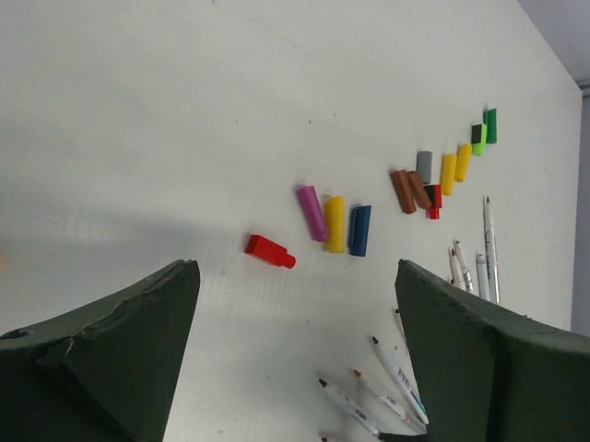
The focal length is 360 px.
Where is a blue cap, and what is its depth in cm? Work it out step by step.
Position in the image: (359, 214)
Opposite edges: (355, 255), (361, 206)
Span in the image = sqrt((361 - 355)**2 + (255 - 206)**2) = 49 px
Real span ~ 3.8 cm
Depth = focal length * real span / span in the image = 360 * 3.8 / 49 = 27.9 cm
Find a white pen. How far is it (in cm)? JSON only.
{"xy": [394, 370], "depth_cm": 31.0}
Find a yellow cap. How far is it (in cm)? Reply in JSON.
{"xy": [466, 149], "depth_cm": 38.5}
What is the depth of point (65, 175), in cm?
17.0
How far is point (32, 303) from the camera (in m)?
0.16
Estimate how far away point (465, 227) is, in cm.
40.0
